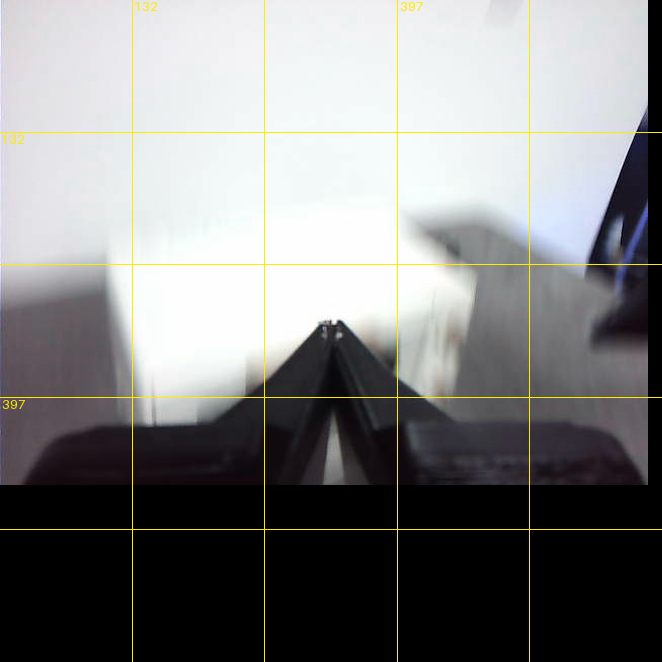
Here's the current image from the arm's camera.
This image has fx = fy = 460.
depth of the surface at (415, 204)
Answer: 109.8 centimeters
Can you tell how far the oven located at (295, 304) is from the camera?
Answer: 43.2 centimeters
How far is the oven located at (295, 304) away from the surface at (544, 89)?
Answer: 97.9 centimeters
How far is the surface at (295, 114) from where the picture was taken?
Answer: 83.1 centimeters
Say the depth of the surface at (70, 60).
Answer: 64.1 centimeters
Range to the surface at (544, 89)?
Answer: 111.7 centimeters
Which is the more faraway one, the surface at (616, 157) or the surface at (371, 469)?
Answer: The surface at (616, 157)
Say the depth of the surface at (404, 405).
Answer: 8.3 centimeters
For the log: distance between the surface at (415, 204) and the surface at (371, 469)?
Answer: 105.0 centimeters
